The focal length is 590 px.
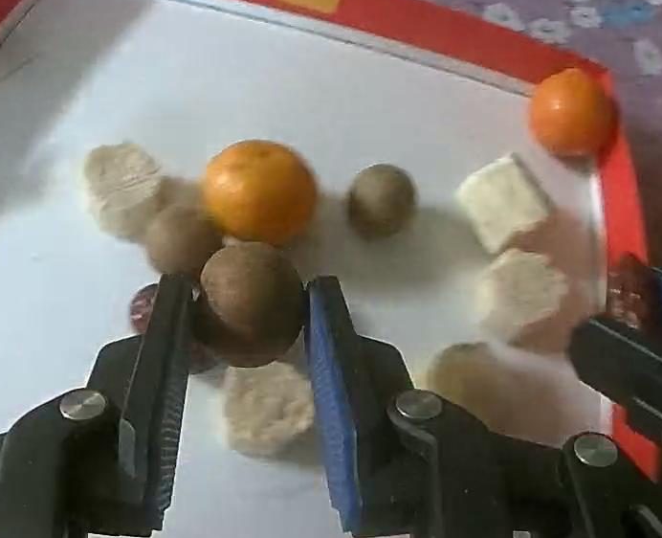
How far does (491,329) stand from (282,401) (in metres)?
0.072

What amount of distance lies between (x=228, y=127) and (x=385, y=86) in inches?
2.56

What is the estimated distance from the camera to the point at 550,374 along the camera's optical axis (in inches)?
7.01

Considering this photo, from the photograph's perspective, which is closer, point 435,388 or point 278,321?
point 278,321

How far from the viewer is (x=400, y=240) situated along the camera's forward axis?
19.1cm

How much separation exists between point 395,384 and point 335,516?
0.245 feet

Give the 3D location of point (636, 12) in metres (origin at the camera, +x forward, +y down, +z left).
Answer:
(0.296, -0.141, -0.190)

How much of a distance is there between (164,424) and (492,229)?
13.2 centimetres

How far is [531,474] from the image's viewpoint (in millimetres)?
78

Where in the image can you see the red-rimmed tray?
(454,17)

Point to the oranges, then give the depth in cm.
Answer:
(260, 190), 15.9 cm

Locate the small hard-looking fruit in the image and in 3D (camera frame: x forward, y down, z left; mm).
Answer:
[251, 304], at (114, 7, 15)

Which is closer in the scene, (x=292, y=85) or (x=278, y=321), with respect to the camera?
(x=278, y=321)

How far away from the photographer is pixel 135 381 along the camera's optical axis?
8.7cm

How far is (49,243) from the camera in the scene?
0.171m

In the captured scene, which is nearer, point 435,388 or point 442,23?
point 435,388

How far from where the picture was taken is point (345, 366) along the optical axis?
9.5 centimetres

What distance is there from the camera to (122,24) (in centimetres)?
21.6

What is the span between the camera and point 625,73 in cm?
26.8

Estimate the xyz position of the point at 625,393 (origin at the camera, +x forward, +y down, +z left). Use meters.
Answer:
(0.121, 0.031, -0.067)
